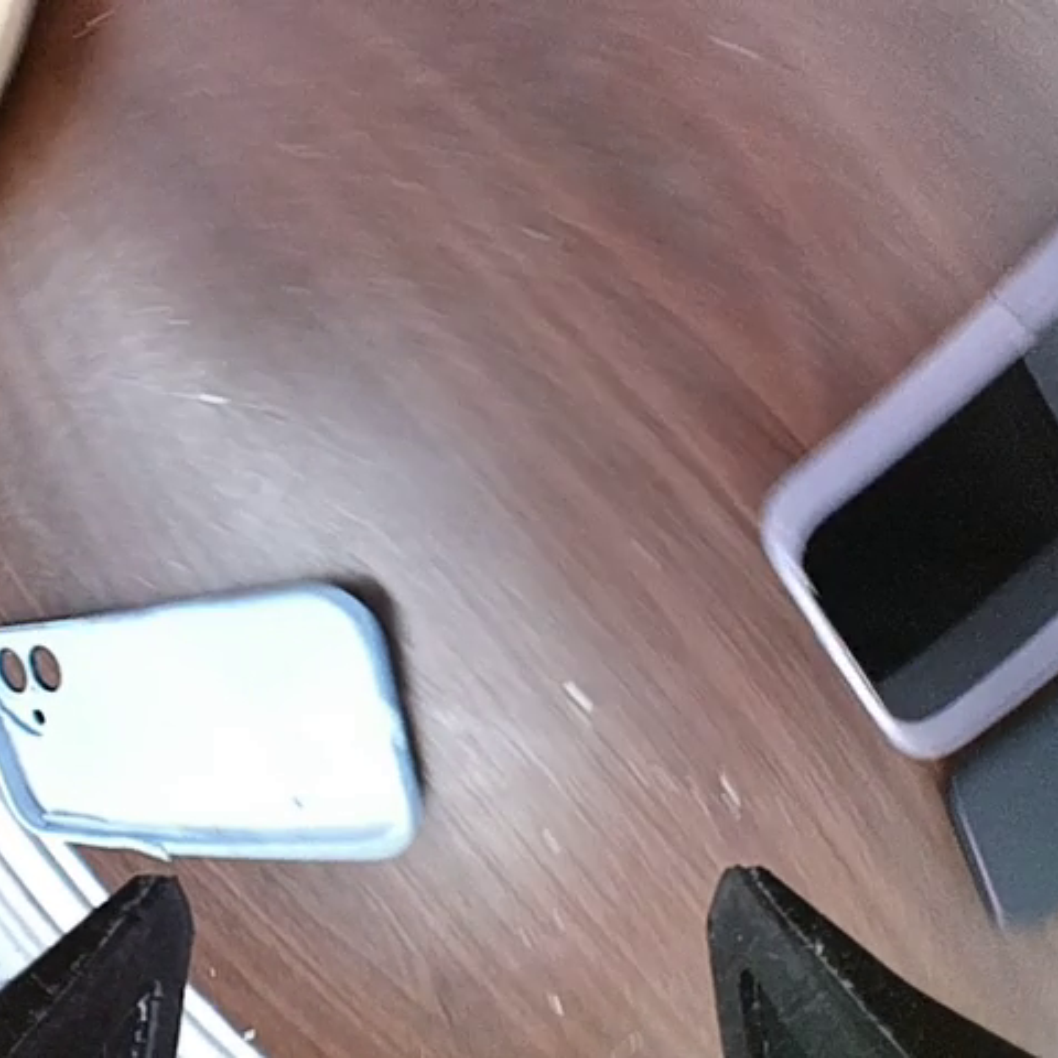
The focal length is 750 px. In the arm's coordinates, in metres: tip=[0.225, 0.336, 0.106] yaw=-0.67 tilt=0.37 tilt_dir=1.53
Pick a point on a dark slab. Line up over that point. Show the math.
Dark slab: at (1043, 814)
Spot straight below the gripper: (530, 698)
Offset right in the picture ≈ 0.146 m
Offset up in the picture ≈ -0.033 m
Picture right, in the arm's axes = (cos(yaw), sin(yaw)) = (cos(-0.67), sin(-0.67)) = (0.784, -0.621)
Picture up, in the arm's axes = (-sin(yaw), cos(yaw)) = (0.621, 0.784)
Move = offset right × picture right + offset up × picture up = 0.146 × (0.784, -0.621) + (-0.033) × (0.621, 0.784) = (0.094, -0.117) m
New position = tip + move = (0.225, 0.336) + (0.094, -0.117) = (0.319, 0.219) m
Distance to move = √(0.094² + (-0.117)²) = 0.150 m
Lined up already (within 0.02 m)? 0.150 ≥ 0.02, so no
